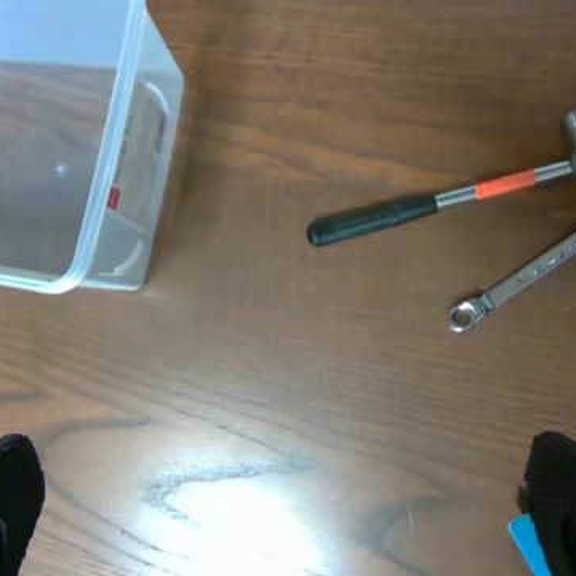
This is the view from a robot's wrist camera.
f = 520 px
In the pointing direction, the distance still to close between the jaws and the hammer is 25 cm.
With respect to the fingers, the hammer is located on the right.
